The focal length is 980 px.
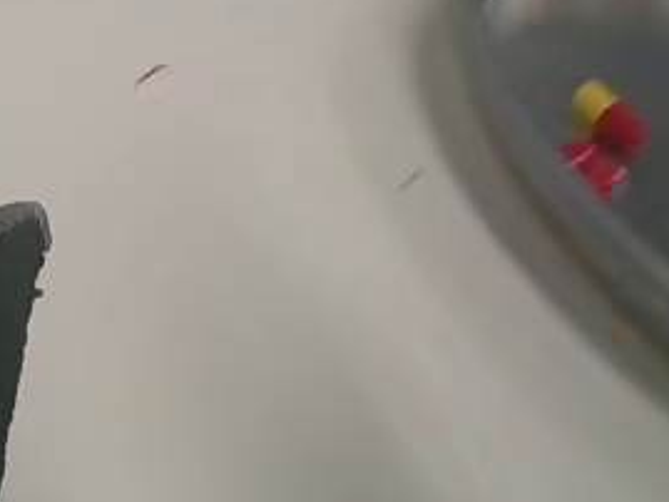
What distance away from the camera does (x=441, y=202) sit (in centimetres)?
20.0

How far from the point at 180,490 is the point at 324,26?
0.379 ft

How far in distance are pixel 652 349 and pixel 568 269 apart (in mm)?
22

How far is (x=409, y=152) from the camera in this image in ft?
0.68

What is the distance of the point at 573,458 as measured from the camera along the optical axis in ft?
0.56

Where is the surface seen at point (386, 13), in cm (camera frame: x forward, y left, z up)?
(23.2, -1.3, 5.7)

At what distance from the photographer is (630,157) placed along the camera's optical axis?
0.21 metres

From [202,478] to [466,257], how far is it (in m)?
0.07

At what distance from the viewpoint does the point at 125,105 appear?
208mm

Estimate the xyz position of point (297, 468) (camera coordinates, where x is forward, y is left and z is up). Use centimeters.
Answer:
(16.5, 0.6, -3.5)

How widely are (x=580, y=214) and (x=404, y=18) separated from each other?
76mm

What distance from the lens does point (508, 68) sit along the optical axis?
22.0 cm

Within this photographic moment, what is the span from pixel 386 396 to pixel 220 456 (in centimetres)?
3.0

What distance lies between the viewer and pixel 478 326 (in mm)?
183

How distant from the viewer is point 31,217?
95 mm

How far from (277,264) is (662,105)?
0.10 m

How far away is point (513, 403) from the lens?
0.17 meters

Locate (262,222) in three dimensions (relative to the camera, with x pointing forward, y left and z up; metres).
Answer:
(0.193, 0.014, 0.006)
